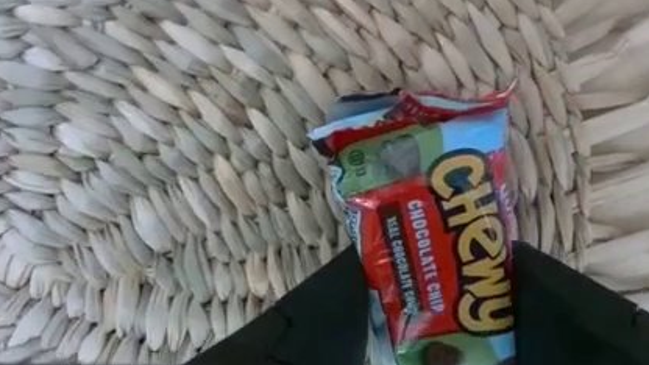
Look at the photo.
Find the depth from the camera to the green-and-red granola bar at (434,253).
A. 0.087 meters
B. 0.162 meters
A
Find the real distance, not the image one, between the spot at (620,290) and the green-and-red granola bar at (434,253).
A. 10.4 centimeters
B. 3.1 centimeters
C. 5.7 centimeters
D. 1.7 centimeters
C
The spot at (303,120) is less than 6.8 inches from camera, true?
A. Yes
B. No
A
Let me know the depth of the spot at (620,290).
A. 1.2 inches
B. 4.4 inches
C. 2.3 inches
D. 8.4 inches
B
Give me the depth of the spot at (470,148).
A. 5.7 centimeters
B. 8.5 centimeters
B
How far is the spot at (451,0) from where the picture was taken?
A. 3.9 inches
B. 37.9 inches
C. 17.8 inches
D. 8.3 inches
A
